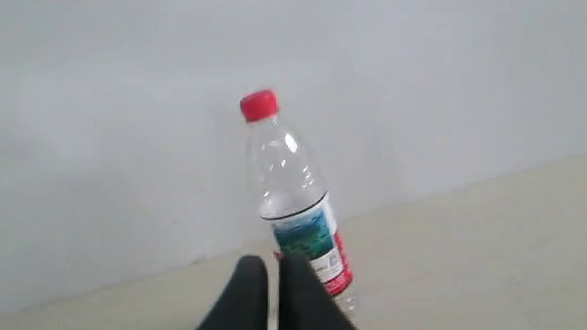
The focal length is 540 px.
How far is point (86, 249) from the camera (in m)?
0.741
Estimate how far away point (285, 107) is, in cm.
65.5
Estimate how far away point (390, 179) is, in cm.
67.9
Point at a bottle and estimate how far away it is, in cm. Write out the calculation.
Location: (284, 175)
Opposite edges: (259, 215), (328, 195)
Span in pixels = √((328 - 259)² + (215 - 195)²) = 72 px
Actual span ≈ 6.6 cm
Distance = focal length · actual span / span in pixels = 540 · 6.6 / 72 = 49.5 cm
